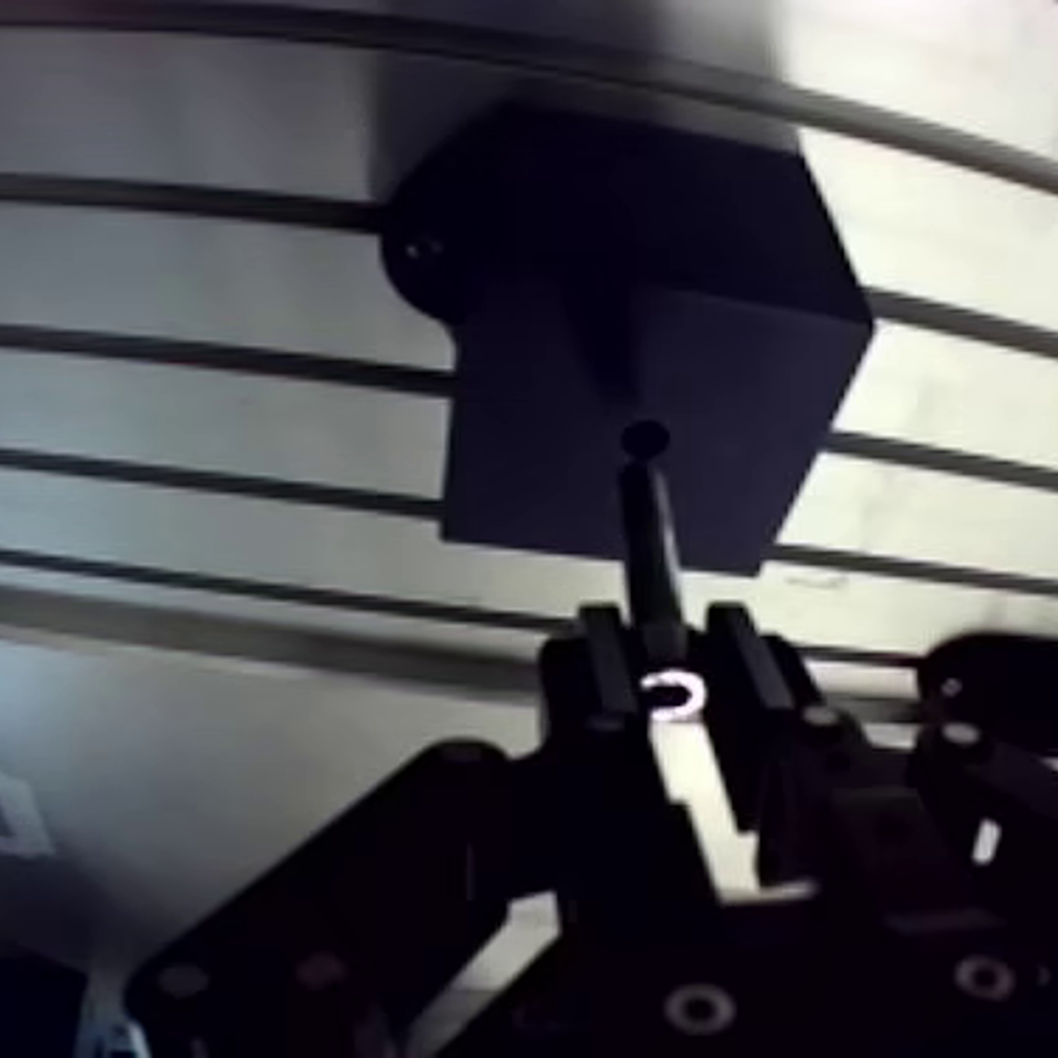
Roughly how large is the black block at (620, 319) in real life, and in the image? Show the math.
Physical size: about 9.8 cm
Opposite edges: (592, 558), (644, 125)
Size in the image = sqrt((644 - 592)^2 + (558 - 125)^2) = 436 px
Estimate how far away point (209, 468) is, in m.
0.322
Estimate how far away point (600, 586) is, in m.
0.357
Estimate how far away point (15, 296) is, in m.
0.274
